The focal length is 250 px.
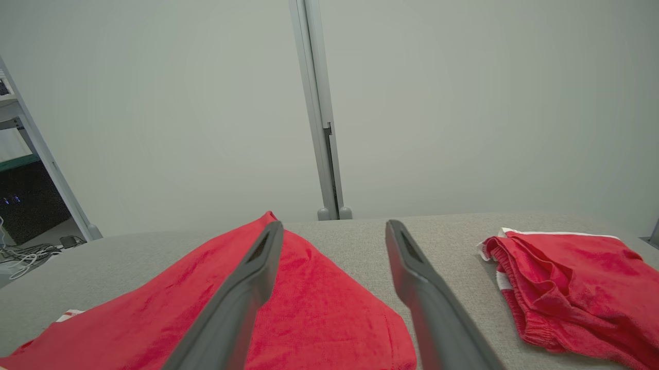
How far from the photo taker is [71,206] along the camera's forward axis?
0.959 meters

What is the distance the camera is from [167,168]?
840mm

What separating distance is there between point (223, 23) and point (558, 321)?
2.787 feet

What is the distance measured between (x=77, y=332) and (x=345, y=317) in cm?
27.6

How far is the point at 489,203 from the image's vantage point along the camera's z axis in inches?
28.93

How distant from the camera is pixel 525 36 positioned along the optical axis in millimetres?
562

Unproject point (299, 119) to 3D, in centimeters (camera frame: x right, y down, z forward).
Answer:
(-8.1, -23.9, 71.7)

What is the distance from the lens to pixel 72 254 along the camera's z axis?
1.716 feet

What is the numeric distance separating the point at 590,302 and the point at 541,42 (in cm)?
65.7

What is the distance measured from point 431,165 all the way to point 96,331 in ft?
2.432

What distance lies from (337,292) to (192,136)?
2.435 feet

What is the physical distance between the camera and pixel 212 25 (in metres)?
0.649

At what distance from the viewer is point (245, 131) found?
754 mm

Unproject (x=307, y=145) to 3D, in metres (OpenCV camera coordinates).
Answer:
(-0.062, -0.171, 0.744)

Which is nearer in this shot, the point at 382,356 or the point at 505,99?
the point at 382,356

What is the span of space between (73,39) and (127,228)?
0.643 meters

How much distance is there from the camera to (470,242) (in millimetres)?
341

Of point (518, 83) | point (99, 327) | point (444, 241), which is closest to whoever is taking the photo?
point (99, 327)

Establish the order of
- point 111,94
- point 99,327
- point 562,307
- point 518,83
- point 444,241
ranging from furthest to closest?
point 111,94 > point 518,83 > point 444,241 > point 99,327 > point 562,307

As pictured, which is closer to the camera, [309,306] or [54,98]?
[309,306]

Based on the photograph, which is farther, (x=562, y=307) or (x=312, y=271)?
(x=312, y=271)

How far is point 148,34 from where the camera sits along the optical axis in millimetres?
678

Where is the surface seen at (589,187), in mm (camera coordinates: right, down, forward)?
(725, -46, 675)
